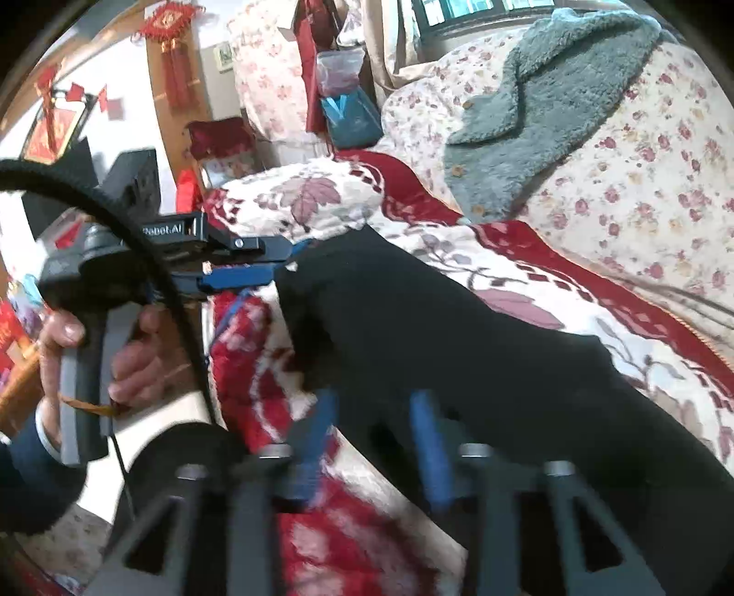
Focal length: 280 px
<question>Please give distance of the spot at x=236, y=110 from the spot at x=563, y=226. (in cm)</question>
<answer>188.6 centimeters</answer>
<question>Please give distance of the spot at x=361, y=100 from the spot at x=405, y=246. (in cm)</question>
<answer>95.9 centimeters</answer>
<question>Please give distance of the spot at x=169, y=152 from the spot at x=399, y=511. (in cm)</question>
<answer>210.1 centimeters</answer>
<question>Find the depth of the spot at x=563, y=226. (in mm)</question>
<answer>365 millimeters</answer>
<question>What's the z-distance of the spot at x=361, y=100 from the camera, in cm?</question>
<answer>86.4 centimeters</answer>
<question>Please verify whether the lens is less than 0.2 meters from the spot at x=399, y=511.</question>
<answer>Yes</answer>
